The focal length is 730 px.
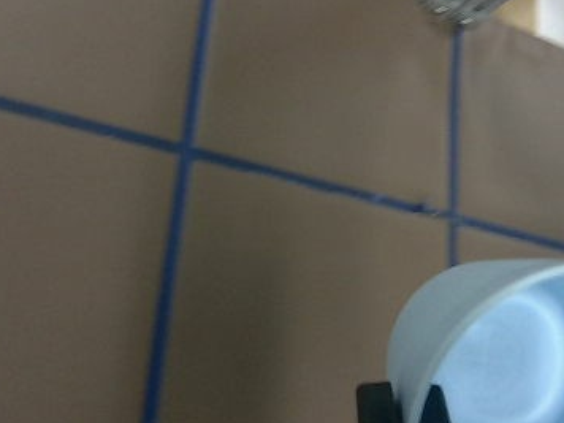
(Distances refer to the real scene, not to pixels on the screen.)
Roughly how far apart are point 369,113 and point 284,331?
0.613 feet

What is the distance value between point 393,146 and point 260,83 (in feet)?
0.39

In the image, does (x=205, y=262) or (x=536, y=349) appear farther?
(x=205, y=262)

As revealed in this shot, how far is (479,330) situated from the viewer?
214mm

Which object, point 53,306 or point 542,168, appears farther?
point 542,168

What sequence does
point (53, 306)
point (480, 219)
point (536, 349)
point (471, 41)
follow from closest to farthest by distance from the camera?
point (536, 349) < point (53, 306) < point (480, 219) < point (471, 41)

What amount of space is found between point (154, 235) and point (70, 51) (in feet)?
0.46

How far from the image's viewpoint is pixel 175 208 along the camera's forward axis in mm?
515

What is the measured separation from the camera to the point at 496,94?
63.6 centimetres

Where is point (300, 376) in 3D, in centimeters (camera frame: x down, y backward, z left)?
(11.5, -52.2, -1.3)

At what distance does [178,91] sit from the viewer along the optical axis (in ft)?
1.75

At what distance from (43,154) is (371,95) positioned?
0.25 m

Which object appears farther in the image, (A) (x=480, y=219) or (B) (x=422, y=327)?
(A) (x=480, y=219)

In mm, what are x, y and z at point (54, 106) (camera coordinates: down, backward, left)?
(-71, -506, 153)

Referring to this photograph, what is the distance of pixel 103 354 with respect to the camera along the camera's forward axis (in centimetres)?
48.7

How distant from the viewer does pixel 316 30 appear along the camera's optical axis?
58.4cm

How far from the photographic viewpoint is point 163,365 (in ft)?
1.62

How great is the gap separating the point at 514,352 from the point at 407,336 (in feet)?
0.15

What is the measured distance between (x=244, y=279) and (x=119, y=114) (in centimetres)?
14.5

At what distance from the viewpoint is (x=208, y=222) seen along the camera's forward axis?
524 mm

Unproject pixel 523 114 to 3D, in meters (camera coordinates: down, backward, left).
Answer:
(-0.087, -0.643, -0.218)

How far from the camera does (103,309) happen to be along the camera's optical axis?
19.30 inches

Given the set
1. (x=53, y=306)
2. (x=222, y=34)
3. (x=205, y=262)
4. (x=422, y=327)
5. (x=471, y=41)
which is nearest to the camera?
(x=422, y=327)
